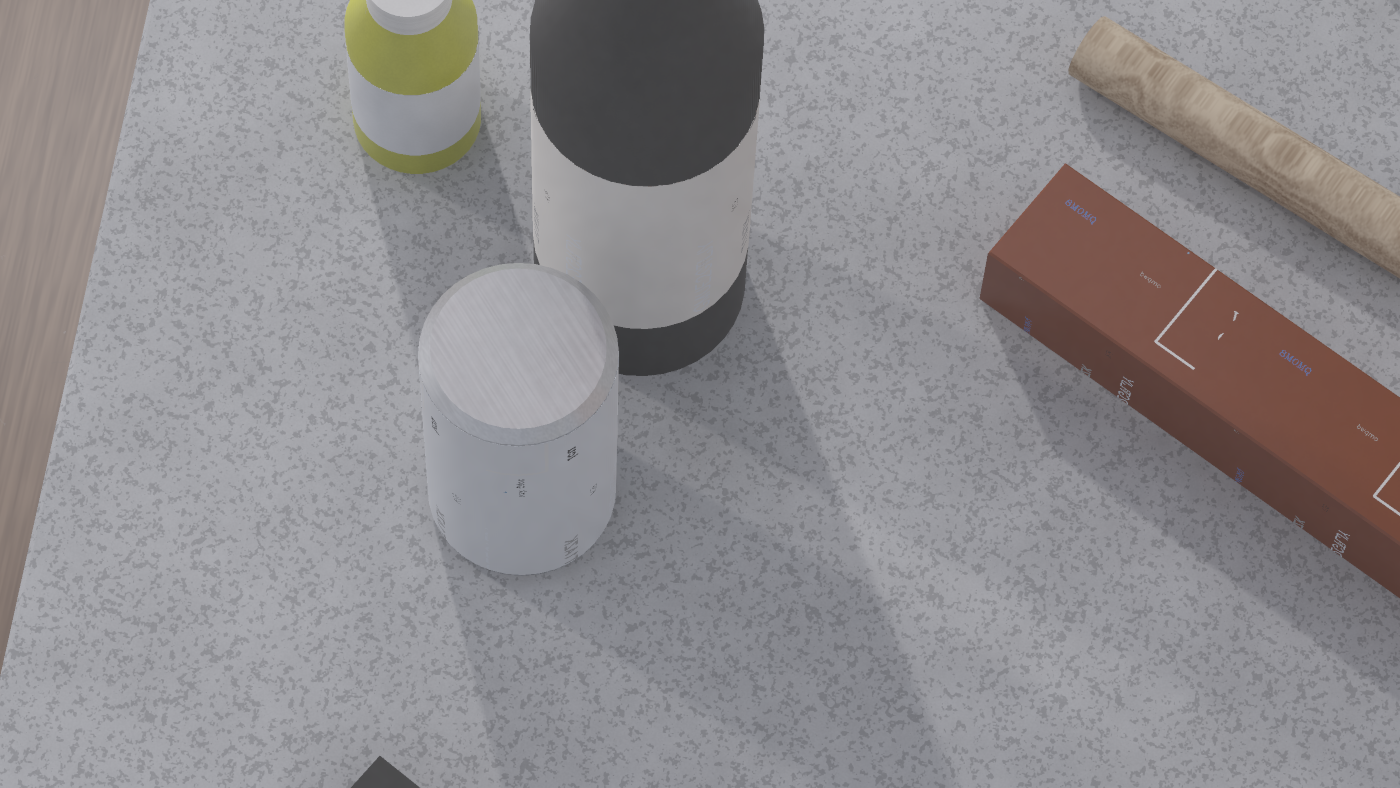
Could you tell me how far apart the can at 520,417 and point 930,644 really are?
0.19 m

How far away does the can at 520,417 sit from the point where this was shot?
1.52 m

Now find how far point 1146,304 is from point 188,65.
0.36 m

How far into the scene is point 495,446, counting from the camera?
1.52 m

Depth reading at point 41,594?
1.62 m

i need the depth for point 188,65
1.71 m

distance camera point 1146,304
1.63 m

Estimate the true distance between point 141,524 and point 234,504.
0.03 m

